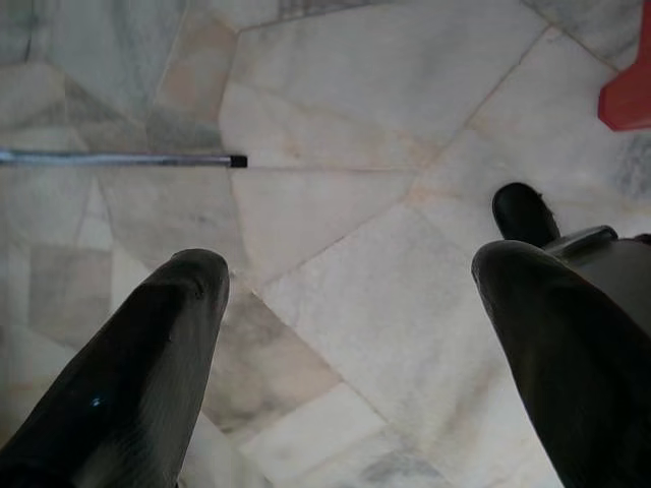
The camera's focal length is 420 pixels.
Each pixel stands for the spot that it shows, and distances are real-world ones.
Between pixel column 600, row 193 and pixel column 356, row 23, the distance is 17.2 inches.
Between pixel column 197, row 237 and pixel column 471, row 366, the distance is 21.5 inches.
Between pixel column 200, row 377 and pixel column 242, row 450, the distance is 35.1 inches.
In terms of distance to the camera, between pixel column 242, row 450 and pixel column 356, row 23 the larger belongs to pixel column 242, row 450.
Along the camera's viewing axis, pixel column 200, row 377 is 3.4 inches out.
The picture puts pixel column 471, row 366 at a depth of 26.3 inches.
